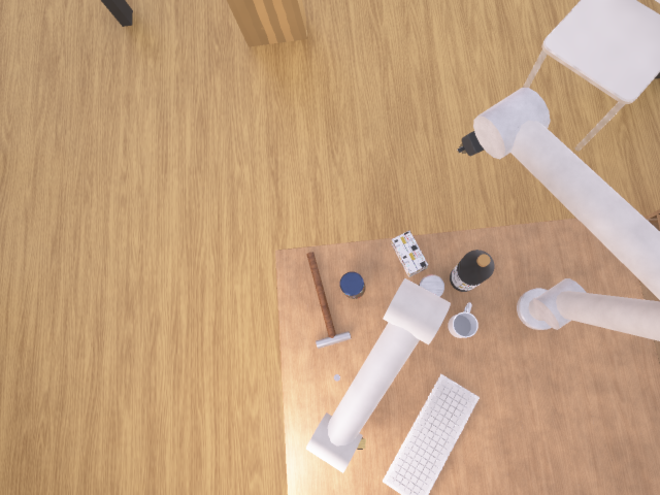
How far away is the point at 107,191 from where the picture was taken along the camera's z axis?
2.380 metres

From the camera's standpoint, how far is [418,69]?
7.557ft

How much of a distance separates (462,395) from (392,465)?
0.963 ft

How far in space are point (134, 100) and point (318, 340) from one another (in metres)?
1.912

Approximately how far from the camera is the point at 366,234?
213.8cm

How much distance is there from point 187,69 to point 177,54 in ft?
0.402

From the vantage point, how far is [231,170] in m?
2.312

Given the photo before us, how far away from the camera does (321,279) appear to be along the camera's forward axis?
1416mm

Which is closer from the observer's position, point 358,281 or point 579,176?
point 579,176

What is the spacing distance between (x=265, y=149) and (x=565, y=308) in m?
1.716

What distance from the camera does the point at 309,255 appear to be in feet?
4.684

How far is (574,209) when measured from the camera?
744 mm

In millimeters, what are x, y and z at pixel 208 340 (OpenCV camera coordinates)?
(-587, 455, 2124)

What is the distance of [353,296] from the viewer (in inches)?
51.89

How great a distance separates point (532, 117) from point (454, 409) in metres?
0.878

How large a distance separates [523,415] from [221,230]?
1.617 metres

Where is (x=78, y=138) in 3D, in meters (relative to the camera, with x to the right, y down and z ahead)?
(-1.398, -0.607, 2.477)

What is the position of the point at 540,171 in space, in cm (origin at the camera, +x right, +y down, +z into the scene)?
(38.9, -14.0, 77.2)

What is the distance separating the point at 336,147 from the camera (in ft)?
7.425
